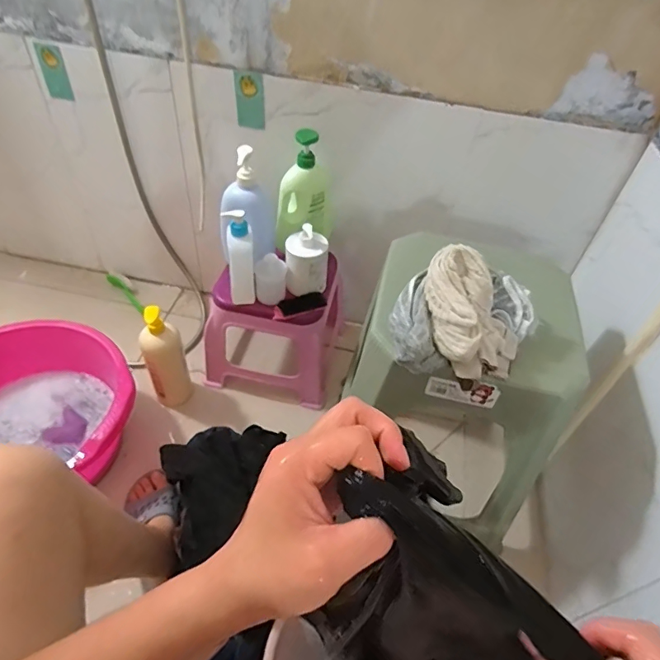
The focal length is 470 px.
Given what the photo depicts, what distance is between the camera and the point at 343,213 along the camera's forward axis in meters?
1.066

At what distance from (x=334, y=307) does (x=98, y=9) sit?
743mm

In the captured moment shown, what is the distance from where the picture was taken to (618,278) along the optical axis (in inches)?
33.83

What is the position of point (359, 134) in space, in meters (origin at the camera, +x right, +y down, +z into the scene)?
(0.059, -0.392, 0.946)

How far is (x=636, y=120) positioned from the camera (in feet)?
2.795

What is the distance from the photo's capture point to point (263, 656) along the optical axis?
66.5cm

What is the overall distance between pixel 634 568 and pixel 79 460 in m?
0.875

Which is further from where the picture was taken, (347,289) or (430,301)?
(347,289)

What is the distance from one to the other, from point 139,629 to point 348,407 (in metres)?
0.164

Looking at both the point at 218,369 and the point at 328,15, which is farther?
the point at 218,369

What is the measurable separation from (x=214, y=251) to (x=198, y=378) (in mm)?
350

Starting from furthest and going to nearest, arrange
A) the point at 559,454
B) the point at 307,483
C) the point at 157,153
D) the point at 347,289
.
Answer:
the point at 347,289 → the point at 157,153 → the point at 559,454 → the point at 307,483

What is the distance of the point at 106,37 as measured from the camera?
898 millimetres

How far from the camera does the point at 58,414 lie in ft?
3.288

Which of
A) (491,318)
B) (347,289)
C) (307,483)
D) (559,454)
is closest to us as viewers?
(307,483)

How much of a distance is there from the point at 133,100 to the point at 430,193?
65.4cm

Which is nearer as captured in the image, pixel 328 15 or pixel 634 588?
pixel 634 588

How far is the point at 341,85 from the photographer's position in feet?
2.922

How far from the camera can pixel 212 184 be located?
1.066 meters

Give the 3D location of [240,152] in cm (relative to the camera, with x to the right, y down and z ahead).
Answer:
(-16.0, -31.8, 84.2)

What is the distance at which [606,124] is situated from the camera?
0.863m

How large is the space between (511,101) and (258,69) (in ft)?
1.555

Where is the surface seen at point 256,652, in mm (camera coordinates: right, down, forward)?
(-109, 481, 704)
